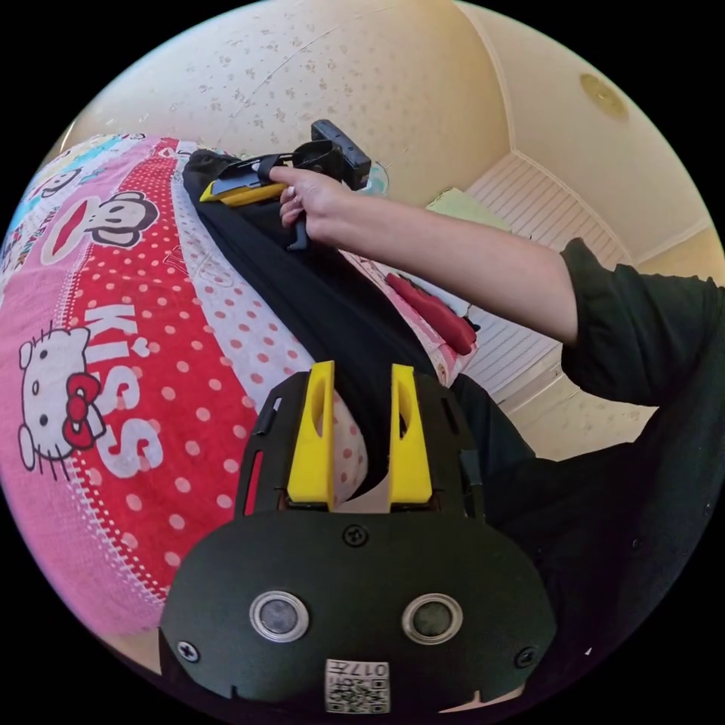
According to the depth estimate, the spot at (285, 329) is 19.0 cm from the camera.
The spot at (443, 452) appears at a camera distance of 7.4 cm.
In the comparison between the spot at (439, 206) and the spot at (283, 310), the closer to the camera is the spot at (283, 310).
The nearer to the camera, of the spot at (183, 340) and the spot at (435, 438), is the spot at (435, 438).
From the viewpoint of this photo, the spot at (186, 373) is 10.1 cm away.
